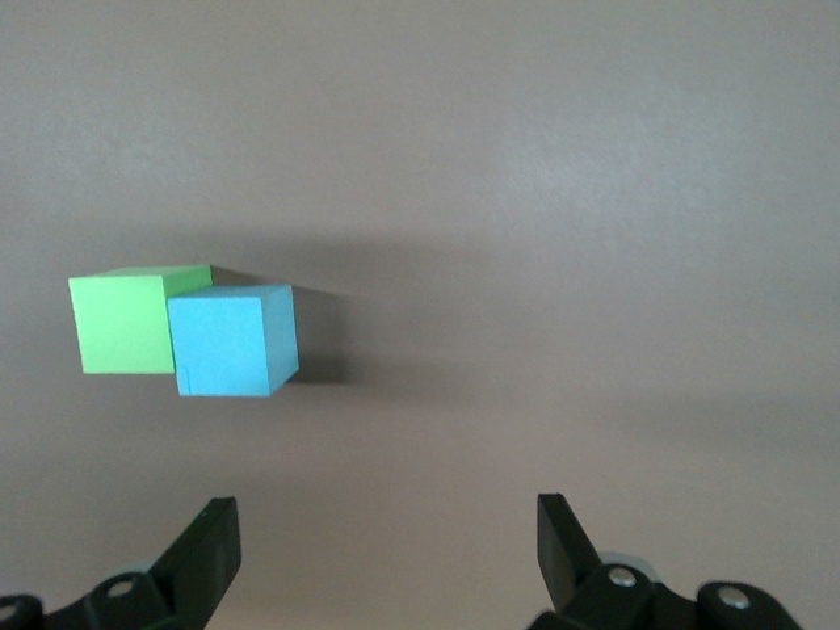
**Question:** Estimate the sideways and vertical offset of the green block at (121,311) from the gripper's line of sight. Report lengths in cm. Write numbers in words.
**Answer:** left: seventeen centimetres and up: five centimetres

**Question:** Estimate the sideways and vertical offset of the light blue block at (234,340) from the gripper's line of sight. Report lengths in cm. Write numbers in words.
**Answer:** left: ten centimetres and up: three centimetres

**Question:** The light blue block at (234,340) — how far ahead of the fingertips along the approach axis? Report lengths in cm. Write numbers in words.
**Answer:** fourteen centimetres

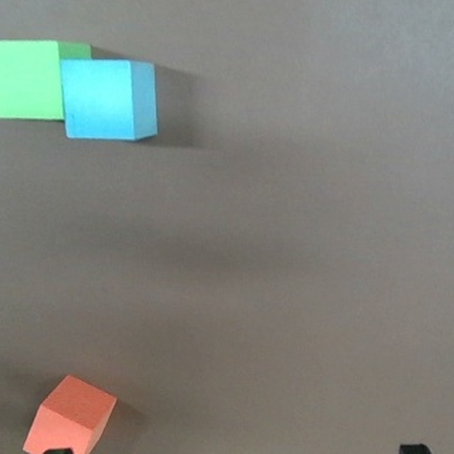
**Question:** Estimate the sideways and vertical offset of the green block at (24,67) from the gripper's line of sight. Report lengths in cm. Write numbers in words.
**Answer:** left: nineteen centimetres and up: eighteen centimetres

**Question:** Estimate the sideways and vertical offset of the light blue block at (109,94) from the gripper's line of sight. Report lengths in cm. Write numbers in words.
**Answer:** left: twelve centimetres and up: fifteen centimetres

**Question:** The light blue block at (109,94) — how far ahead of the fingertips along the approach axis? Report lengths in cm. Write numbers in words.
**Answer:** twenty-nine centimetres

